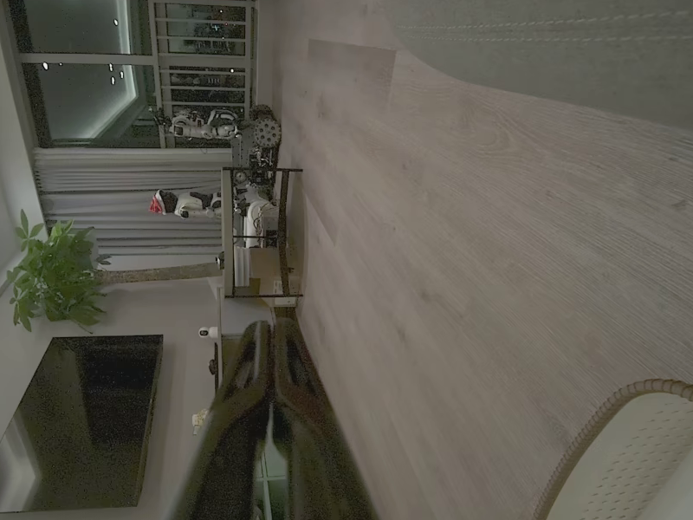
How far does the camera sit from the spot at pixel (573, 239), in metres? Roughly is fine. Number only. 0.68
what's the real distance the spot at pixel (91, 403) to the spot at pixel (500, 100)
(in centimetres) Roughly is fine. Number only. 264
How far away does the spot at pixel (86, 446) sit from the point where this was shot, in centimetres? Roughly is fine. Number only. 214
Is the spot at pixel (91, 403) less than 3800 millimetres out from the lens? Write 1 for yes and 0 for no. 1
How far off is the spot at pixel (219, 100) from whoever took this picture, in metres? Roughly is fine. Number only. 3.87
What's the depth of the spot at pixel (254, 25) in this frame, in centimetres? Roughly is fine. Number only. 359
